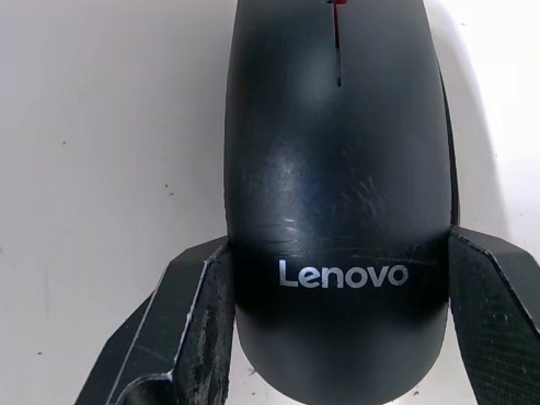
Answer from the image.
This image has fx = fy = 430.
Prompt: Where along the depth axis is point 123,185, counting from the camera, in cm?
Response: 13.2 centimetres

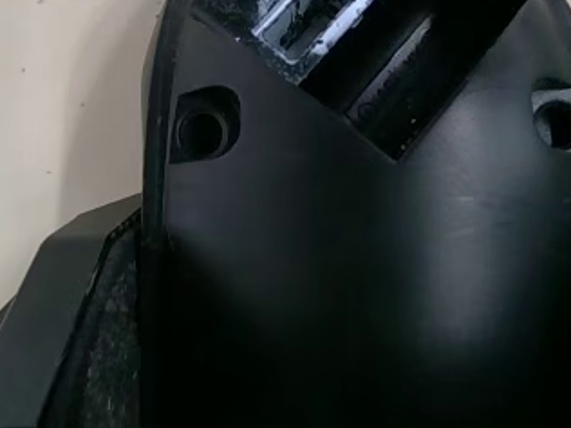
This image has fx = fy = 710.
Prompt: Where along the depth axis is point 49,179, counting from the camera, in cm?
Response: 11.0 centimetres

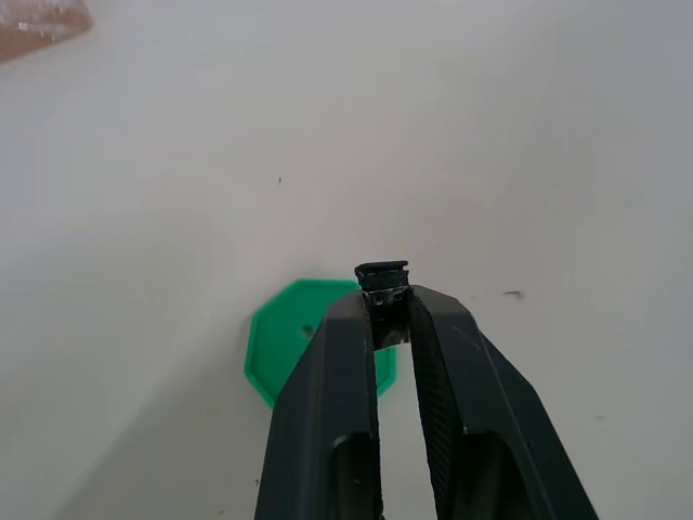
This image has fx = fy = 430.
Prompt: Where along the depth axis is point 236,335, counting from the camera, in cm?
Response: 14.1 centimetres

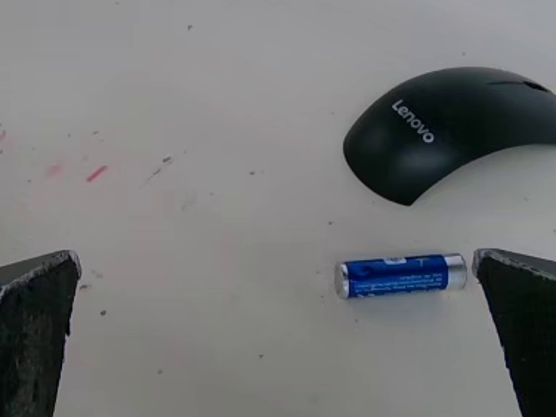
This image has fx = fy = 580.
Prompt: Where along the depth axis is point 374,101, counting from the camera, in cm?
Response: 28.8 centimetres

